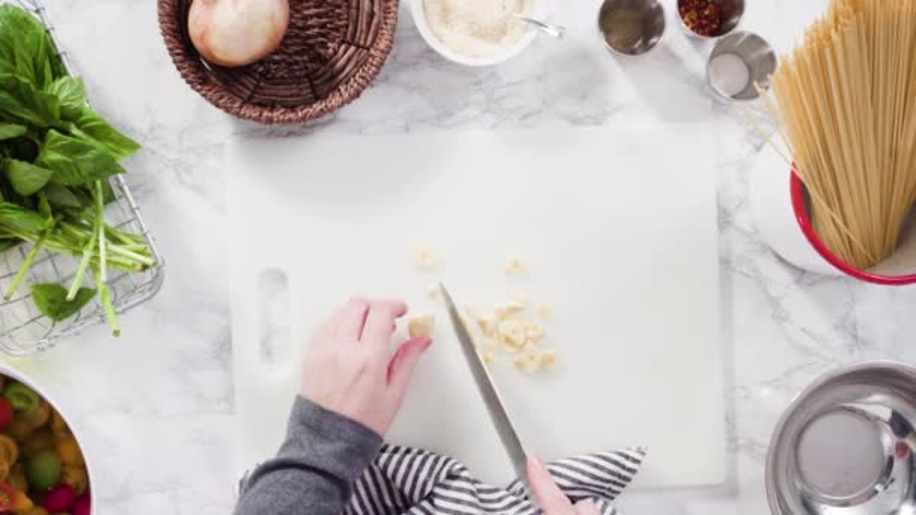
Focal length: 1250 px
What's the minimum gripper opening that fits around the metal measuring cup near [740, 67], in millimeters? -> 56
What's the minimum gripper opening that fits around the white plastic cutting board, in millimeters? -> 278
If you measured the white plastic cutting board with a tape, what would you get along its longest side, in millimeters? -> 405
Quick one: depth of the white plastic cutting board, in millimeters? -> 1033
